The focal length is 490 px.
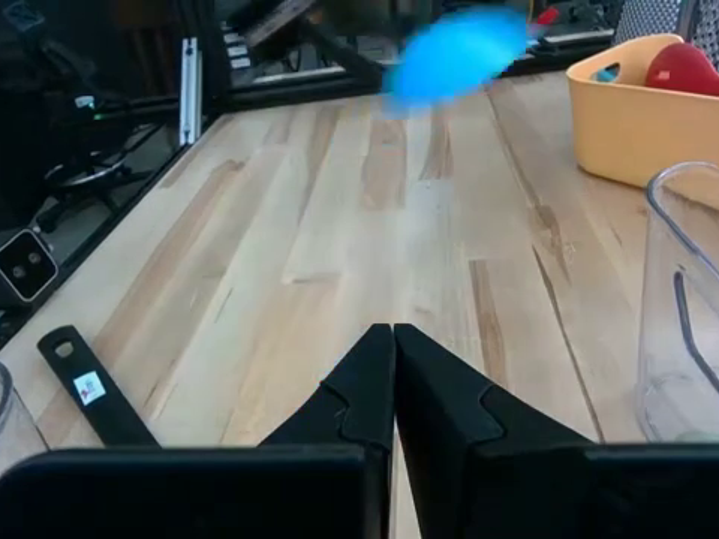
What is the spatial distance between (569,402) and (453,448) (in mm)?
192

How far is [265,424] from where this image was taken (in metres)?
0.246

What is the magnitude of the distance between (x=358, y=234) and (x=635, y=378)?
8.40 inches

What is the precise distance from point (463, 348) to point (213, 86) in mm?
574

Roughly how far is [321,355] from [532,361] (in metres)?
0.114

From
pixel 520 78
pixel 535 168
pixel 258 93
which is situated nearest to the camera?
pixel 535 168

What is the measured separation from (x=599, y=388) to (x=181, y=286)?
279 millimetres

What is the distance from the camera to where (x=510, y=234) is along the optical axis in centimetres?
35.0

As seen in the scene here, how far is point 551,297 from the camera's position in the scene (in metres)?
0.289

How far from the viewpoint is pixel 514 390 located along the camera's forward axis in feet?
0.789

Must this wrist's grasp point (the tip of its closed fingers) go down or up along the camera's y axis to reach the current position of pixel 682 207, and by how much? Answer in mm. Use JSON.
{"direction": "up", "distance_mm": 61}

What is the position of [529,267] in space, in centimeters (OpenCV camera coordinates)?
(11.0, -0.2, 31.6)

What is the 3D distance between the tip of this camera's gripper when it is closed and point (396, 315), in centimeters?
18.9

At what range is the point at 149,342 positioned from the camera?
0.312 metres

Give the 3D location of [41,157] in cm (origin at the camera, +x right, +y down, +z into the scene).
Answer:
(-165.8, -58.1, 251.0)

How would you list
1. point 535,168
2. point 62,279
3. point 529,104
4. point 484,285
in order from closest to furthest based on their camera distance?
point 484,285
point 62,279
point 535,168
point 529,104

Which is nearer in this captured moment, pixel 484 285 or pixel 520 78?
pixel 484 285

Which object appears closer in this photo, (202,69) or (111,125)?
(202,69)

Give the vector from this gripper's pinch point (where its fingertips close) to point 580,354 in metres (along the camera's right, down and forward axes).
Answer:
(0.104, 0.026, 0.143)

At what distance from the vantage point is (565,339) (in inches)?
10.31

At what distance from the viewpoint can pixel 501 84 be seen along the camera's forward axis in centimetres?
61.9

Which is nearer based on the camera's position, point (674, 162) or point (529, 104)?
point (674, 162)

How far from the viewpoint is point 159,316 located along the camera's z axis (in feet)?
1.087

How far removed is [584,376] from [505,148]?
28.1 cm

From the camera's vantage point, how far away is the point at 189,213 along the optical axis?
1.496 feet

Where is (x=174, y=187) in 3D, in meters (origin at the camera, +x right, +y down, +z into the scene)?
(-0.193, -0.085, 0.508)

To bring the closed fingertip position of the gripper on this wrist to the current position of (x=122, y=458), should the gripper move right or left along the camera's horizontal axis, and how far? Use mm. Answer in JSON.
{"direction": "left", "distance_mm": 27}
